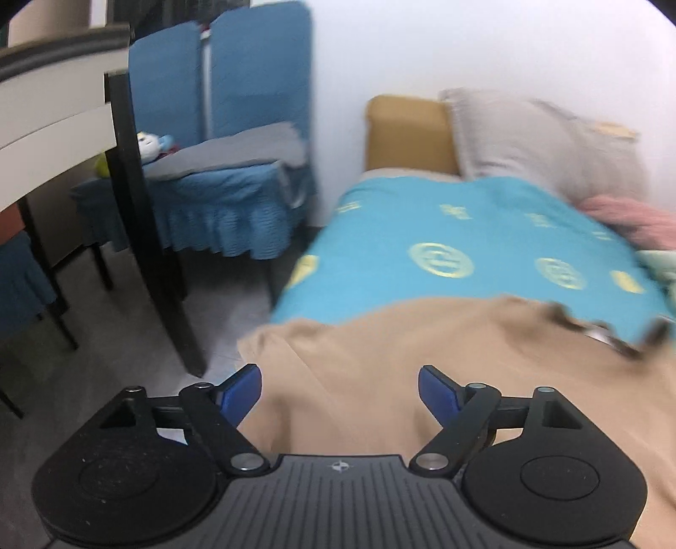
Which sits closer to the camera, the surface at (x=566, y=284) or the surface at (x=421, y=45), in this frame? The surface at (x=566, y=284).
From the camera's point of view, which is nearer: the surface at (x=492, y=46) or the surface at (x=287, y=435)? The surface at (x=287, y=435).
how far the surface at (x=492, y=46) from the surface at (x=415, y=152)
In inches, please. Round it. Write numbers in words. Eighteen inches.
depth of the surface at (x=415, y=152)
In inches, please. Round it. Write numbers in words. Twenty-nine inches.
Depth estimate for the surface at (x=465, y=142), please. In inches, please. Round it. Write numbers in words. Twenty-six inches.
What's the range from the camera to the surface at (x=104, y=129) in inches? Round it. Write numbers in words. Twelve inches.
